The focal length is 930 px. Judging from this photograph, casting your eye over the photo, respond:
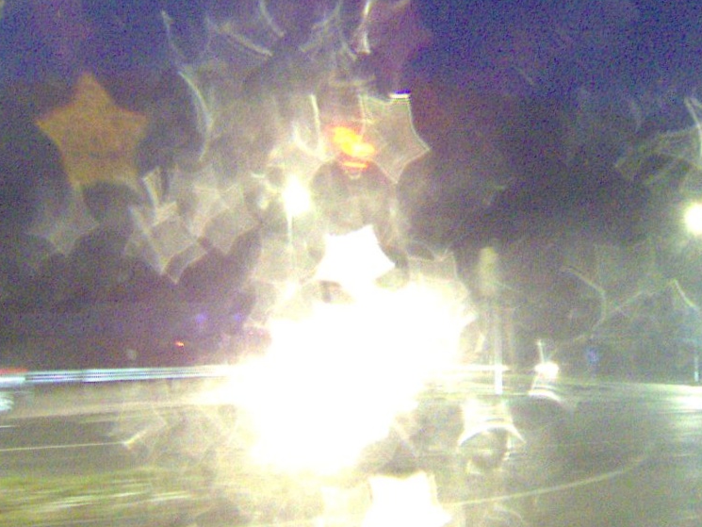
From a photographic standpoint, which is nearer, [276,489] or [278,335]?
[276,489]

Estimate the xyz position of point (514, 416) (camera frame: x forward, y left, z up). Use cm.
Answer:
(1550, -269, -244)

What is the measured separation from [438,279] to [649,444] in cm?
1171

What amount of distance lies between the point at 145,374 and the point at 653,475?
17281 mm

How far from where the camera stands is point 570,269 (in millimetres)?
29400

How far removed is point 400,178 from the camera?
963cm

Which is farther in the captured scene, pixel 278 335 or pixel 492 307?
pixel 278 335

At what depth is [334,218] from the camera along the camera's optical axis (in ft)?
31.2

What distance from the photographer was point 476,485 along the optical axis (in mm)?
9075

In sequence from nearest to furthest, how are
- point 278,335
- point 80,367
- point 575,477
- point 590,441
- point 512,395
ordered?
point 575,477, point 590,441, point 512,395, point 80,367, point 278,335

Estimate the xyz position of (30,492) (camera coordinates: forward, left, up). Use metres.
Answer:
(7.30, 2.61, -1.79)

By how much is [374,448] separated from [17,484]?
3.93m

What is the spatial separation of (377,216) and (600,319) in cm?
2108

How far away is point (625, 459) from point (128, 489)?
5.93m

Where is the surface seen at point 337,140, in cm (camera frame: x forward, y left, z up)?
(951, 14, 119)

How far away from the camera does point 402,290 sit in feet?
75.9

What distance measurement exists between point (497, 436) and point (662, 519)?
5264mm

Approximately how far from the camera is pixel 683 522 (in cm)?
744

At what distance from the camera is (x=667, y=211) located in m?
39.6

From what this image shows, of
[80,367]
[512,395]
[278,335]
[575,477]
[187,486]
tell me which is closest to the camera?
[187,486]

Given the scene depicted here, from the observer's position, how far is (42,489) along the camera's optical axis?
7351mm

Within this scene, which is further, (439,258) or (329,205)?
(439,258)

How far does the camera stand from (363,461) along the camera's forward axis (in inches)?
363
